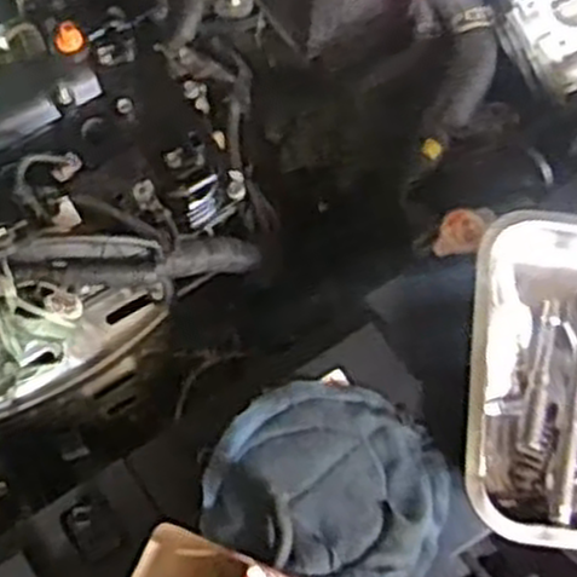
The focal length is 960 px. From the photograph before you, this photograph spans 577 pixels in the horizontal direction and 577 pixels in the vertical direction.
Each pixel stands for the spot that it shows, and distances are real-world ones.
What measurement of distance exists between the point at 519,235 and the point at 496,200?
0.259ft

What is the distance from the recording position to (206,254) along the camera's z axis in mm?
806

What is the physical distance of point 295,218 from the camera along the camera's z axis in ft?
3.758

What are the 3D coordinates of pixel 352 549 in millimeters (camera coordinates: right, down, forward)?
(48, 200, 733)

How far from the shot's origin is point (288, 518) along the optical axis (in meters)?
0.724

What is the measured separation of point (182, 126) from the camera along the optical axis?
2.770ft

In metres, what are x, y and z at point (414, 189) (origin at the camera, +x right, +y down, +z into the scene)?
(0.114, -0.091, 0.899)

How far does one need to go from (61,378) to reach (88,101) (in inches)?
10.14

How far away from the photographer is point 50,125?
0.805m

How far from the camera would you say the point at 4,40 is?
0.894 metres

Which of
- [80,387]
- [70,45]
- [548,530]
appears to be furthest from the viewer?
[80,387]

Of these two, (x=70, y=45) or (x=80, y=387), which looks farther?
(x=80, y=387)

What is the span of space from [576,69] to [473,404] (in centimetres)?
38.6

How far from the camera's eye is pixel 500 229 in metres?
0.776

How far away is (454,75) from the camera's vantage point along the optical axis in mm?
936

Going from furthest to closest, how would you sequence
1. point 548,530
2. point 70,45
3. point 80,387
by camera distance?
point 80,387
point 70,45
point 548,530

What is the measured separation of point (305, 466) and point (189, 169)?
0.271 m

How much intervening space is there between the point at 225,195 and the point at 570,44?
373 mm

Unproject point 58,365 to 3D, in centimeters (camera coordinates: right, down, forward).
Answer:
(-21.6, 7.3, 88.4)

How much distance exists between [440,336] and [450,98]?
0.242m

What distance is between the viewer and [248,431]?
0.754 metres

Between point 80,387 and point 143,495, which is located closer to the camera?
point 143,495
